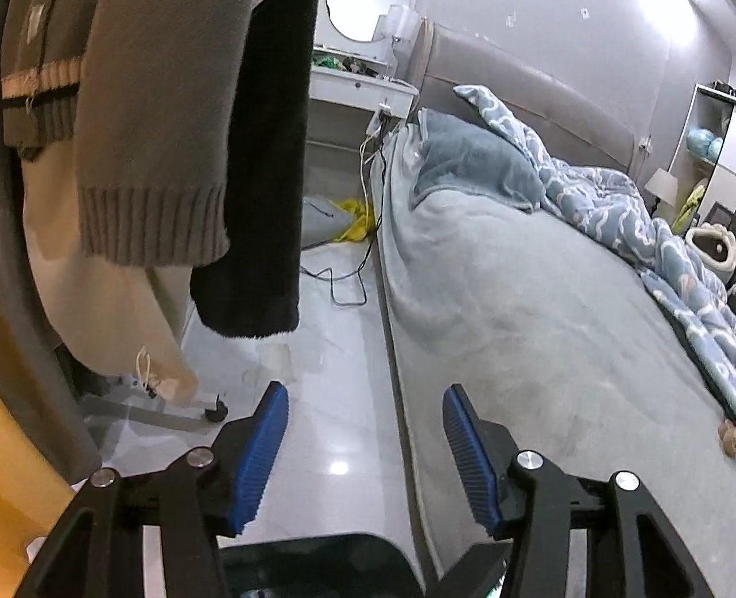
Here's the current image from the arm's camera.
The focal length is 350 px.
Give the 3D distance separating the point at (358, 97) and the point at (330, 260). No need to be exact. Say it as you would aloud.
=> seventy centimetres
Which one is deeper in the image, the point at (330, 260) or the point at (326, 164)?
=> the point at (326, 164)
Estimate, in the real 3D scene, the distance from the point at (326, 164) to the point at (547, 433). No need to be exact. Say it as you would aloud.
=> one hundred sixty-three centimetres
